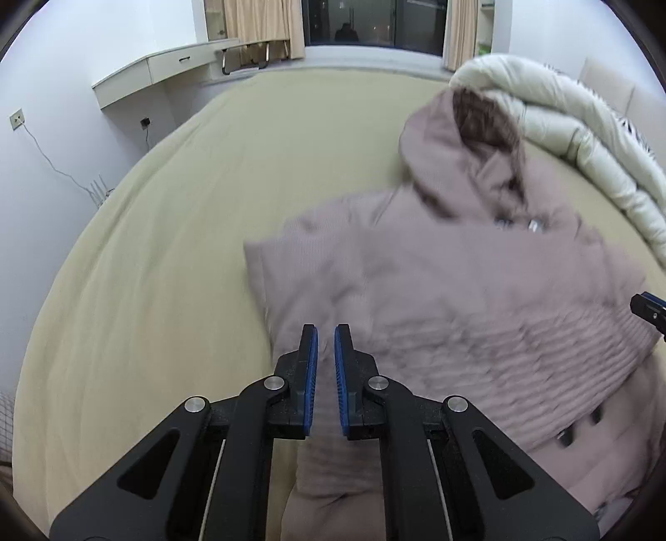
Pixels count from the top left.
<question>Give me the range from the camera to pixel (340, 127). Give it in millimetres. Tell me briefly.</question>
<answer>It's roughly 479mm from the lens.</answer>
<question>distance from camera to pixel (232, 172)? Give it in millimetres. Tell me briefly.</question>
<answer>That's 357mm.</answer>
<question>From this vantage point, how far off is pixel (431, 181)? Give it in millimetres. Tell me briefly.</question>
<answer>Somewhere near 245mm.</answer>
<question>So how far is pixel (191, 83) from pixel (431, 181)? Give it in millimetres. Tell me briefly.</question>
<answer>Somewhere around 2543mm.</answer>
<question>For pixel (191, 83) and pixel (302, 134), which is farther from the camera? Tell me briefly.</question>
<answer>It would be pixel (191, 83).</answer>
